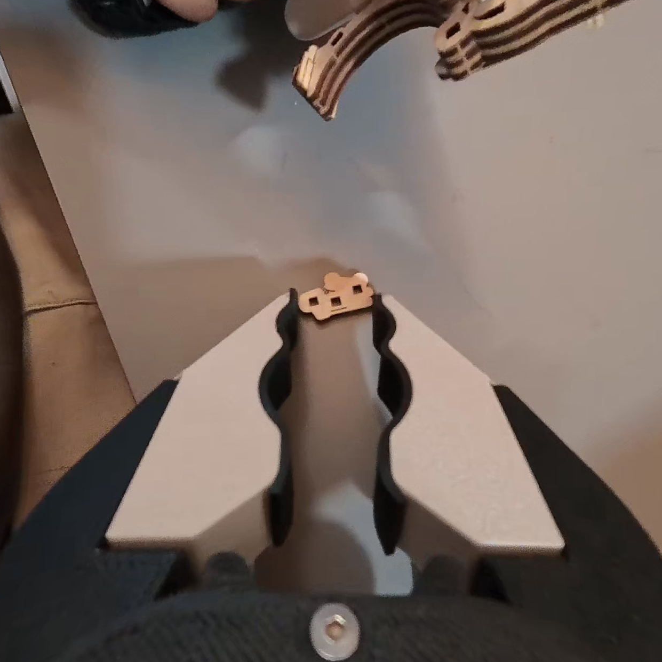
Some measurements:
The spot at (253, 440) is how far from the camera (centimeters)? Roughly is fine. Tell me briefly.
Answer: The spot at (253, 440) is at a depth of 8 cm.
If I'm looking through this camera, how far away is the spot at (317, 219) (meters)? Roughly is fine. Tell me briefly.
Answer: The z-distance from the camera to the spot at (317, 219) is 0.17 m.
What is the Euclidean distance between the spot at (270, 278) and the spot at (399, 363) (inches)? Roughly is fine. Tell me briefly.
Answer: distance from the spot at (270, 278) to the spot at (399, 363) is roughly 3 in
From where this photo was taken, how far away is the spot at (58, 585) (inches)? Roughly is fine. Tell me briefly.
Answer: From the viewpoint of this photo, the spot at (58, 585) is 2 in away.
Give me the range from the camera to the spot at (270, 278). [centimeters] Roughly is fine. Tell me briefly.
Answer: The spot at (270, 278) appears at a camera distance of 16 cm.
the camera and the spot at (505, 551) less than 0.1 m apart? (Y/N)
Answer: Y
